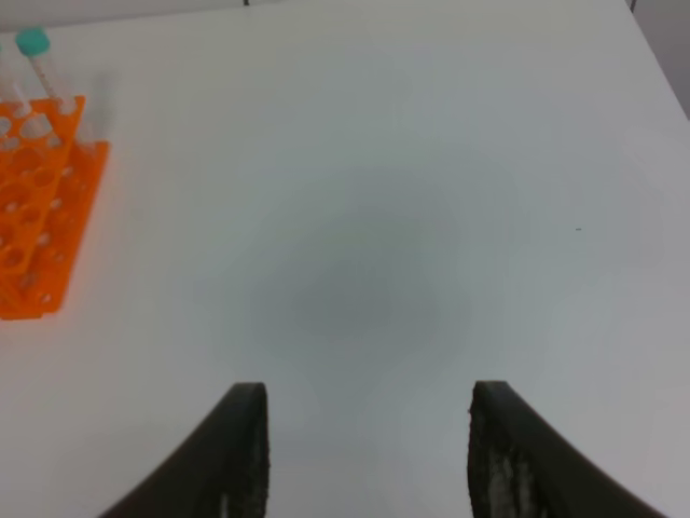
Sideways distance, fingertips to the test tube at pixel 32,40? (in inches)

left by 8.1 inches

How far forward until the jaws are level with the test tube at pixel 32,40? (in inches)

14.9 inches

